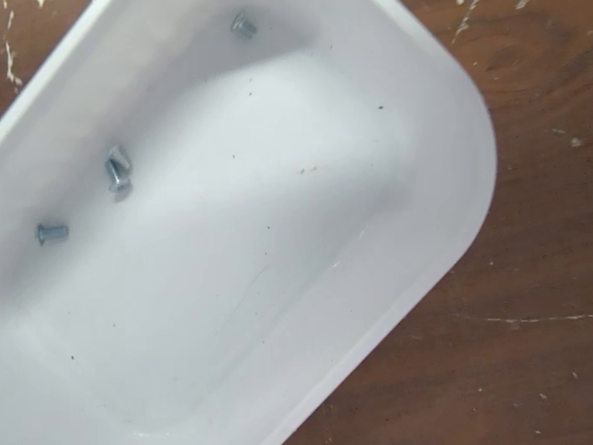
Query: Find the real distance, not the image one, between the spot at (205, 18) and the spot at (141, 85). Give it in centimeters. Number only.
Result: 4.6
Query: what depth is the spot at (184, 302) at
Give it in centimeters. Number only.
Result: 23.2
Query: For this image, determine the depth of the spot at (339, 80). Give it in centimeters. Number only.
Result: 21.8
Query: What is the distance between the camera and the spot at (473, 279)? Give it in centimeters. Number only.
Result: 23.8
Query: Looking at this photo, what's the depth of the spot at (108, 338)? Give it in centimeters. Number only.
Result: 23.4
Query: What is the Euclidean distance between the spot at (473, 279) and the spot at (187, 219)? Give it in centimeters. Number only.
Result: 15.0
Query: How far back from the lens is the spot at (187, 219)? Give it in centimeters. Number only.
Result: 22.6
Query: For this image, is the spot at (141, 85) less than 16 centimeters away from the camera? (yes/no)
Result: No
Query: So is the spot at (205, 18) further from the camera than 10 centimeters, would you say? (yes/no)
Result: Yes
